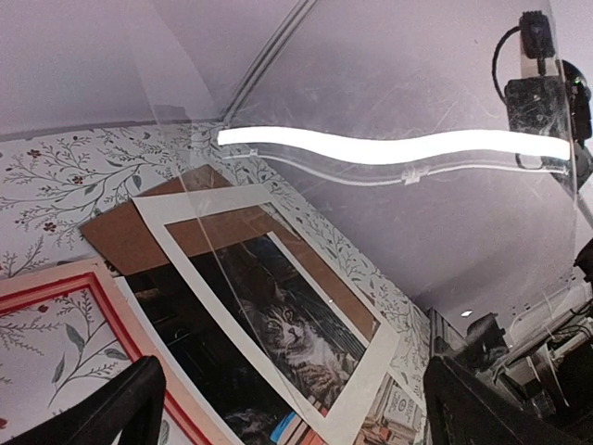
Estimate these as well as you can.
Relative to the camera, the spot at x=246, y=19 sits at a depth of 0.550 meters.
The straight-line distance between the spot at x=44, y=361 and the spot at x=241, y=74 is 0.698 meters.
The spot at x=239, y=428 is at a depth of 0.247 meters.
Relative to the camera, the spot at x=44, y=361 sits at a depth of 0.181 meters.
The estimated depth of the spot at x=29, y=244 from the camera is 0.237 meters.
